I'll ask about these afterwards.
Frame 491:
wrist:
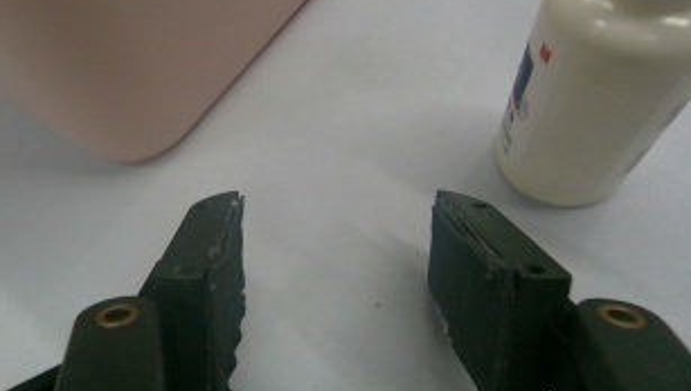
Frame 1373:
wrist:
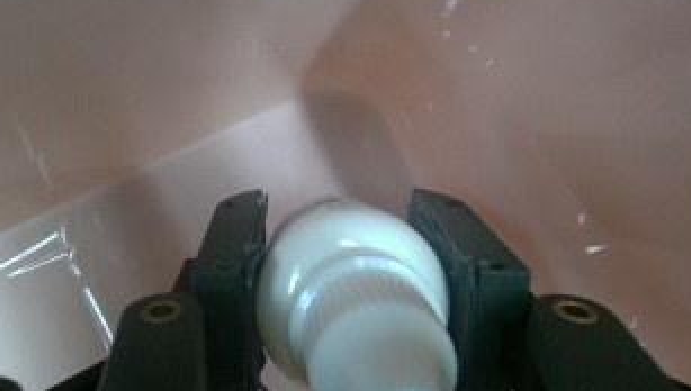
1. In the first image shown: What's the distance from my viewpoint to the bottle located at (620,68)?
8.7 cm
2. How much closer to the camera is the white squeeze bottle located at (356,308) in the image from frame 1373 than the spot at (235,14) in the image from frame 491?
7.1 cm
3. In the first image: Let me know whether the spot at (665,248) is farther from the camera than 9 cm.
Yes
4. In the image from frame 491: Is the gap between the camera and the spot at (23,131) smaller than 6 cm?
No
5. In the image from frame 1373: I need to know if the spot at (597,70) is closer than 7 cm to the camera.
No
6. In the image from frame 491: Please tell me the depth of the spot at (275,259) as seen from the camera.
12.4 cm
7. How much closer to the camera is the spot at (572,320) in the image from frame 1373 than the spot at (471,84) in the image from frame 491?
7.5 cm
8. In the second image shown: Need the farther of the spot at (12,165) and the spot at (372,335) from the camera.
The spot at (12,165)
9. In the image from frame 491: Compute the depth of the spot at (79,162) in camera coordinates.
14.4 cm
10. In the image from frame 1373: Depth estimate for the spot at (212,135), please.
14.2 cm
